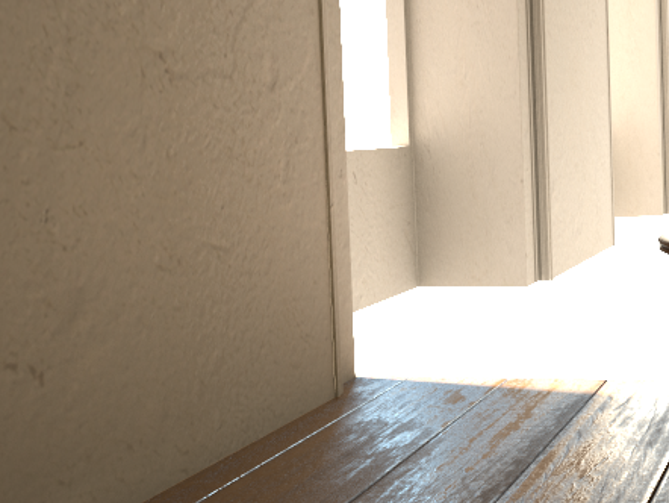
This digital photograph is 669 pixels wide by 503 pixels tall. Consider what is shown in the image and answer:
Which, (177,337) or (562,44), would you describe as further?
(562,44)

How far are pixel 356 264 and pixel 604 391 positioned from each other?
11.6 ft

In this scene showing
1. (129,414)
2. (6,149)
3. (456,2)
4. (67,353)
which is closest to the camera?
(6,149)

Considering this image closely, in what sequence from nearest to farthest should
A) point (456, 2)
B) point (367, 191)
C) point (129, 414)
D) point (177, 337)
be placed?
1. point (129, 414)
2. point (177, 337)
3. point (367, 191)
4. point (456, 2)

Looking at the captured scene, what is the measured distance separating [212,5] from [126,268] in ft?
3.97

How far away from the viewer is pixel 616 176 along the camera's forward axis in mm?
17989

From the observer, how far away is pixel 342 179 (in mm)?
6834

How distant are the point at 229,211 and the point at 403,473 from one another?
1.27 metres

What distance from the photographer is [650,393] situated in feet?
20.2

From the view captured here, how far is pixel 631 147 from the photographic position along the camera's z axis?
58.6ft

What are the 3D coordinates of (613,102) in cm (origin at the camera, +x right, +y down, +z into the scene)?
(378, -202, 1790)

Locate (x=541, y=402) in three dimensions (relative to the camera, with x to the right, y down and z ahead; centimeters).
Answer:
(94, 69, 608)

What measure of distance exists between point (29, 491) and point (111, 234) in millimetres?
905

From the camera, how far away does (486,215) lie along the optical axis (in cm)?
1060

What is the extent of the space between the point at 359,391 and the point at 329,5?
6.28 feet

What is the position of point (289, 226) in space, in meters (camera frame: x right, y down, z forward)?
(-0.19, -0.11, 5.98)

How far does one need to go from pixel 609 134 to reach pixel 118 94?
967 centimetres

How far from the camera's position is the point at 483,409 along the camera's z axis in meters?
5.99

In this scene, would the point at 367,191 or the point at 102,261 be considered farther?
the point at 367,191

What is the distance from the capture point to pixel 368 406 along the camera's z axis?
244 inches

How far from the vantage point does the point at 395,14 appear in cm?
1063

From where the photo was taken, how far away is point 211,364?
5273 mm

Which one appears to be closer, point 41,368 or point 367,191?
point 41,368
